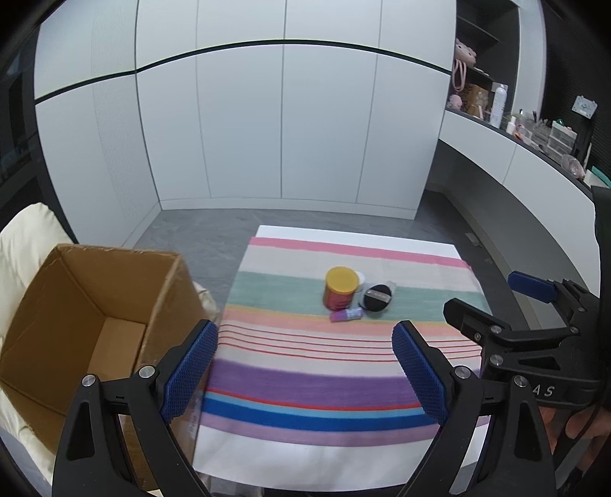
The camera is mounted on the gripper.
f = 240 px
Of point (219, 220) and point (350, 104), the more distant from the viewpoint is point (219, 220).
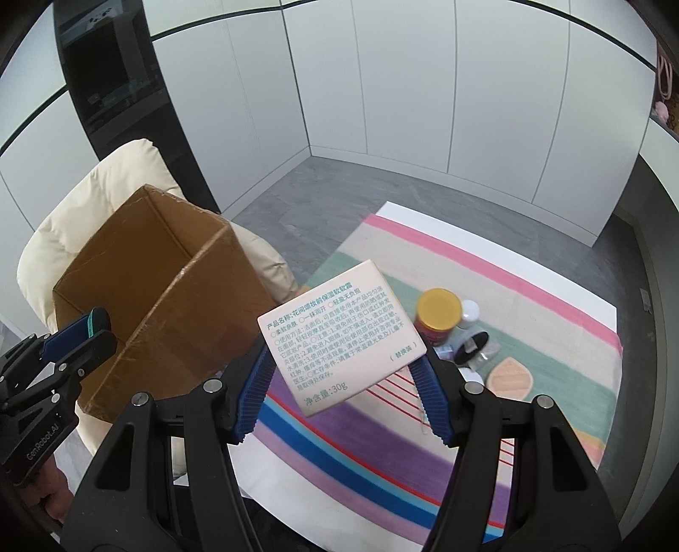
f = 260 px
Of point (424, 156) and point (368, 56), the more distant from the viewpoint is point (424, 156).
